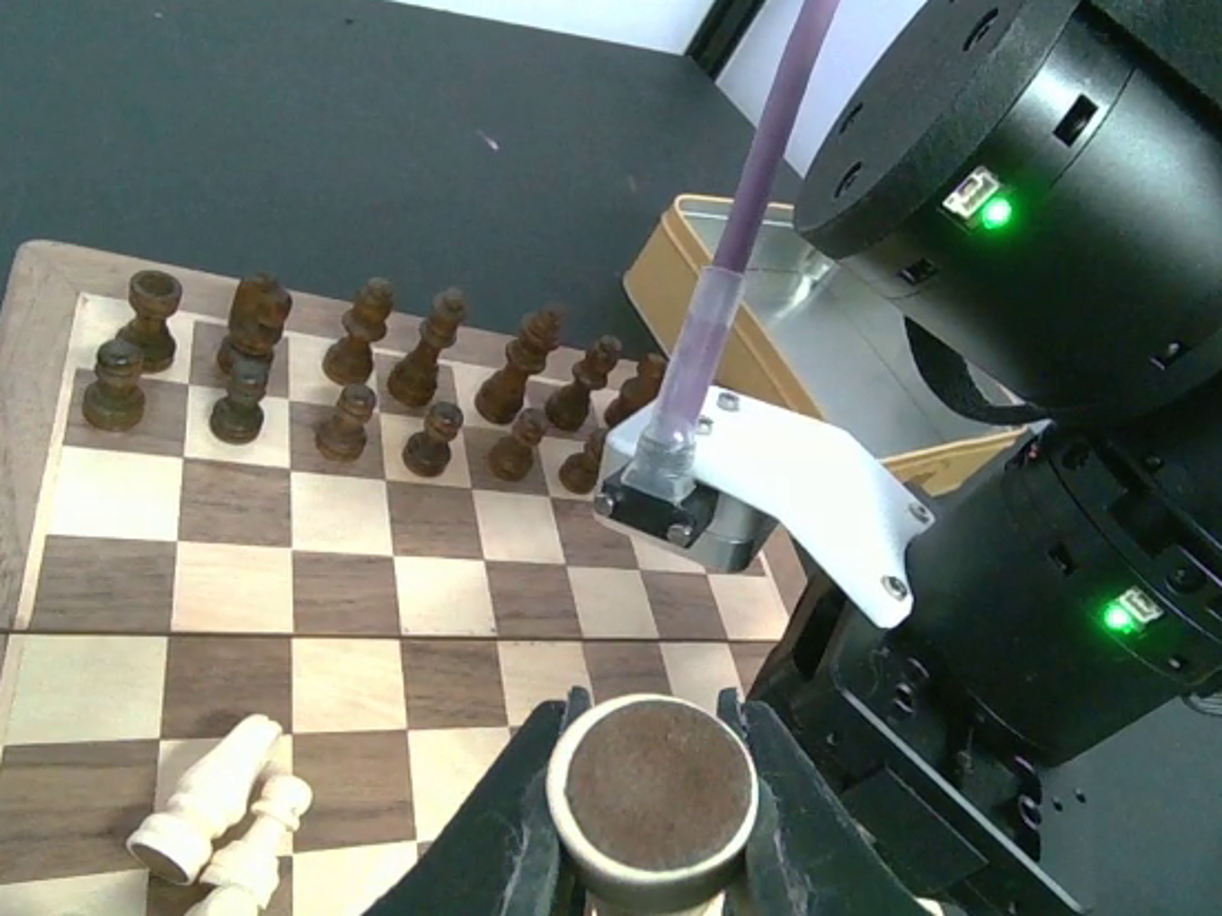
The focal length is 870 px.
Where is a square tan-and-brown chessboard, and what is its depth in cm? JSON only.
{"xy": [156, 584], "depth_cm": 23.1}
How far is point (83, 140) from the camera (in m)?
0.35
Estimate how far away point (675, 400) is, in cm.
18.5
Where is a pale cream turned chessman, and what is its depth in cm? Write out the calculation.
Pixel: (171, 841)
Endpoints: (185, 772), (241, 819)
Size in the image = sqrt((241 - 185)^2 + (819 - 772)^2) = 73 px
Real size: about 1.7 cm
Depth = focal length * real size / size in the image = 870 * 1.7 / 73 = 20.3 cm
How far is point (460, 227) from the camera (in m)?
0.44
